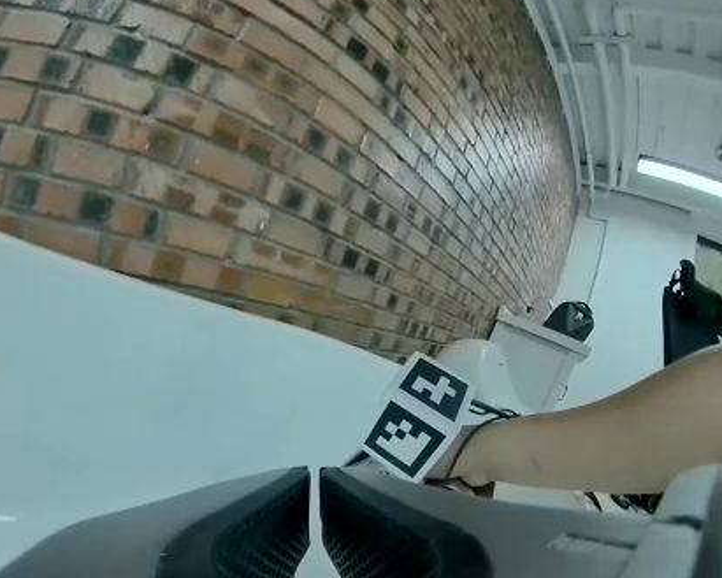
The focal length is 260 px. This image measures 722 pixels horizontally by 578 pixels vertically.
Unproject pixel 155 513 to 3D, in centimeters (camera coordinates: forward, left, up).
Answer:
(4.3, 5.5, -6.2)

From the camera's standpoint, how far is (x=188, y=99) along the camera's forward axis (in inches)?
12.21

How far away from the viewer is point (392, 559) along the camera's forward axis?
0.054m

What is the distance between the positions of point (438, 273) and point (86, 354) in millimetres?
902

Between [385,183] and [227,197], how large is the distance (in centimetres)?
36.8

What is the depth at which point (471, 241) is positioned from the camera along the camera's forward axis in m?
0.985

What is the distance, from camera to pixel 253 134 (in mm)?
394

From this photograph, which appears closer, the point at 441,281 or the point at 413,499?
the point at 413,499

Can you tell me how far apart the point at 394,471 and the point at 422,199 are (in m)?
0.679

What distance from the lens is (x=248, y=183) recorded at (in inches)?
16.16

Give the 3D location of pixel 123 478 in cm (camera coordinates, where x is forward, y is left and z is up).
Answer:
(24.0, 35.5, -28.9)

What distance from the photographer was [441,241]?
0.844 metres

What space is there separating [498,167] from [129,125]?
1157mm

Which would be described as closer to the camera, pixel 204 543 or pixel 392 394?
pixel 204 543

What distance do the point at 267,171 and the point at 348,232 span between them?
22.0cm

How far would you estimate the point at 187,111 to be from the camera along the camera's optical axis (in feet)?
1.030

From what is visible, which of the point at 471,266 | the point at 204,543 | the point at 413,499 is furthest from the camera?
the point at 471,266

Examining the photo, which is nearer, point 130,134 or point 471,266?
point 130,134

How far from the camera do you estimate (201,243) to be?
1.245 ft

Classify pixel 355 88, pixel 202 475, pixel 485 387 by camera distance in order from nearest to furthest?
pixel 202 475
pixel 355 88
pixel 485 387

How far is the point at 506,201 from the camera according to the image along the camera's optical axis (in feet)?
3.706

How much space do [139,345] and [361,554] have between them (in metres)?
0.388

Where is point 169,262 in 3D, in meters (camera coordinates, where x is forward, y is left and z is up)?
(0.350, 0.296, 0.050)
